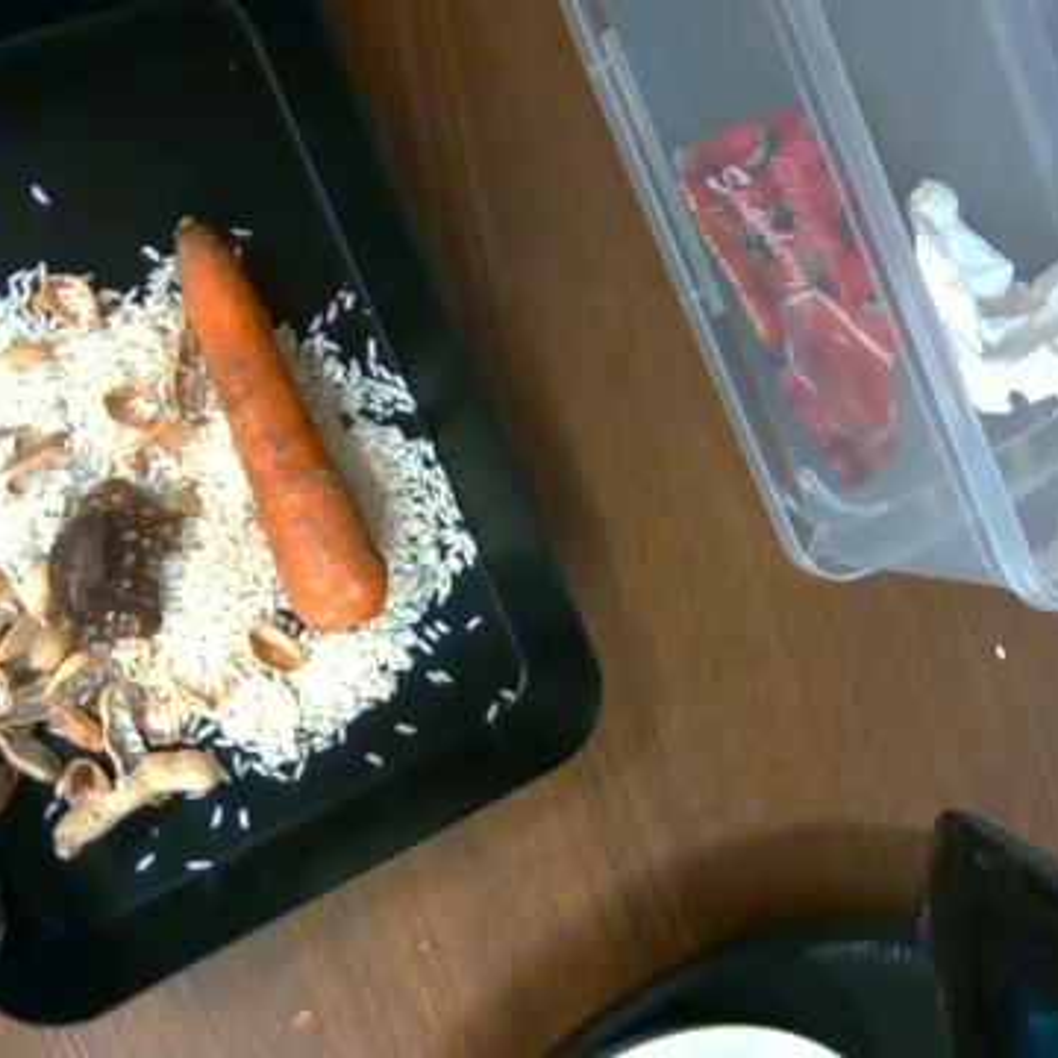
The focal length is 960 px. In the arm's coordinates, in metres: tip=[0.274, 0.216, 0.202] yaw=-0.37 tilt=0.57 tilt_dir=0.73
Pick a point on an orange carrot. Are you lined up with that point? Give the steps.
Orange carrot: pixel (283, 427)
Spot straight below the gripper: (277, 670)
Offset right in the image ~ -0.002 m
Offset up in the image ~ 0.071 m
Image right, in the arm's axes = (cos(yaw), sin(yaw)) = (cos(-0.37), sin(-0.37)) = (0.932, -0.362)
Image up, in the arm's axes = (-sin(yaw), cos(yaw)) = (0.362, 0.932)
Move = offset right * image right + offset up * image up = -0.002 * (0.932, -0.362) + 0.071 * (0.362, 0.932) = (0.024, 0.067) m
Target = tip + move = (0.274, 0.216) + (0.024, 0.067) = (0.298, 0.283) m
Distance to move = sqrt(0.024**2 + 0.067**2) = 0.071 m
Lined up (within 0.02 m)? 0.071 >= 0.02, so no
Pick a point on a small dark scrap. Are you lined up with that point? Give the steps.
Small dark scrap: pixel (113, 559)
Spot straight below the gripper: (277, 670)
Offset right in the image ~ -0.048 m
Offset up in the image ~ 0.033 m
Image right, in the arm's axes = (cos(yaw), sin(yaw)) = (cos(-0.37), sin(-0.37)) = (0.932, -0.362)
Image up, in the arm's axes = (-sin(yaw), cos(yaw)) = (0.362, 0.932)
Move = offset right * image right + offset up * image up = -0.048 * (0.932, -0.362) + 0.033 * (0.362, 0.932) = (-0.033, 0.048) m
Target = tip + move = (0.274, 0.216) + (-0.033, 0.048) = (0.241, 0.264) m
Distance to move = sqrt((-0.033)**2 + 0.048**2) = 0.058 m
Lined up (within 0.02 m)? 0.058 >= 0.02, so no
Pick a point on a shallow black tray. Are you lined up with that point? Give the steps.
Shallow black tray: pixel (542, 653)
Spot straight below the gripper: (277, 670)
Offset right in the image ~ 0.086 m
Offset up in the image ~ 0.004 m
Image right, in the arm's axes = (cos(yaw), sin(yaw)) = (cos(-0.37), sin(-0.37)) = (0.932, -0.362)
Image up, in the arm's axes = (-sin(yaw), cos(yaw)) = (0.362, 0.932)
Move = offset right * image right + offset up * image up = 0.086 * (0.932, -0.362) + 0.004 * (0.362, 0.932) = (0.082, -0.027) m
Target = tip + move = (0.274, 0.216) + (0.082, -0.027) = (0.356, 0.189) m
Distance to move = sqrt(0.082**2 + (-0.027)**2) = 0.086 m
Lined up (within 0.02 m)? 0.086 >= 0.02, so no
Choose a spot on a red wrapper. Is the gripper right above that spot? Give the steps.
Red wrapper: pixel (789, 280)
Spot straight below the gripper: (277, 670)
Offset right in the image ~ 0.172 m
Offset up in the image ~ 0.133 m
Image right, in the arm's axes = (cos(yaw), sin(yaw)) = (cos(-0.37), sin(-0.37)) = (0.932, -0.362)
Image up, in the arm's axes = (-sin(yaw), cos(yaw)) = (0.362, 0.932)
Move = offset right * image right + offset up * image up = 0.172 * (0.932, -0.362) + 0.133 * (0.362, 0.932) = (0.208, 0.062) m
Target = tip + move = (0.274, 0.216) + (0.208, 0.062) = (0.482, 0.278) m
Distance to move = sqrt(0.208**2 + 0.062**2) = 0.217 m
Lined up (within 0.02 m)? 0.217 >= 0.02, so no
